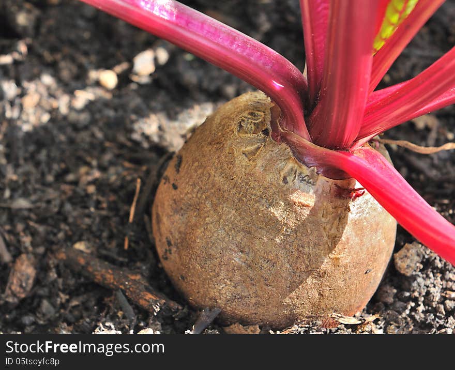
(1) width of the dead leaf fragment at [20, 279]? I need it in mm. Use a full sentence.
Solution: The dead leaf fragment at [20, 279] measures 8 mm across.
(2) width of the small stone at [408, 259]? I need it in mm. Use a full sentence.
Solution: The small stone at [408, 259] measures 10 mm across.
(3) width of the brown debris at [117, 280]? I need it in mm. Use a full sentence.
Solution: The brown debris at [117, 280] measures 8 mm across.
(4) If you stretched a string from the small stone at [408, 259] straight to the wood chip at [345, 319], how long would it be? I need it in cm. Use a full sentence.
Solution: The small stone at [408, 259] and the wood chip at [345, 319] are 3.5 cm apart.
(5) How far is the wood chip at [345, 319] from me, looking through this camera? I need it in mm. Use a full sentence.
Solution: From where the picture was taken, the wood chip at [345, 319] is about 246 mm away.
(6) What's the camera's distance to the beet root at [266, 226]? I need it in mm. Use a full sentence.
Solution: From where the picture was taken, the beet root at [266, 226] is about 232 mm away.
